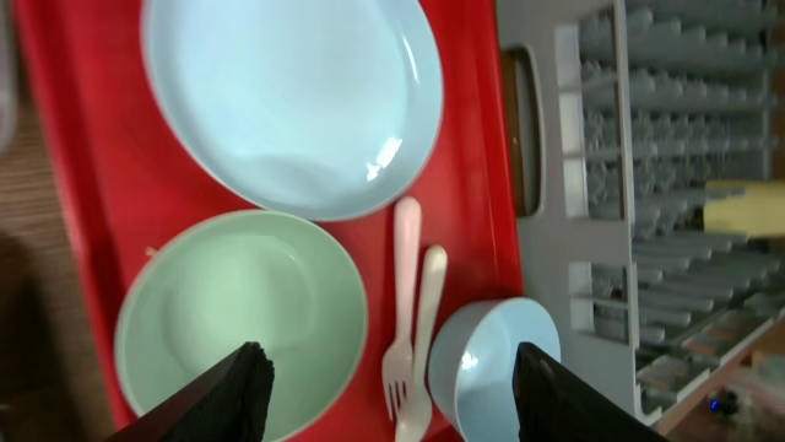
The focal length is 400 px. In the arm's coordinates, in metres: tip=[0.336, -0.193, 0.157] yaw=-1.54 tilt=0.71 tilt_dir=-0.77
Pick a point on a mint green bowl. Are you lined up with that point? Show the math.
Mint green bowl: at (252, 280)
Going straight down, the gripper lands at: (244, 280)
Gap right in the image: about 0.004 m
Gap up in the image: about 0.000 m
Image right, in the arm's axes = (cos(yaw), sin(yaw)) = (cos(-1.54), sin(-1.54)) = (0.031, -1.000)
Image up, in the arm's axes = (-sin(yaw), cos(yaw)) = (1.000, 0.031)
Move = gap right * image right + gap up * image up = 0.004 * (0.031, -1.000) + 0.000 * (1.000, 0.031) = (0.000, -0.004) m
Target = tip + move = (0.336, -0.193) + (0.000, -0.004) = (0.336, -0.197) m
Distance to move = sqrt(0.000^2 + (-0.004)^2) = 0.004 m
Lined up (within 0.02 m)? 0.004 < 0.02, so yes
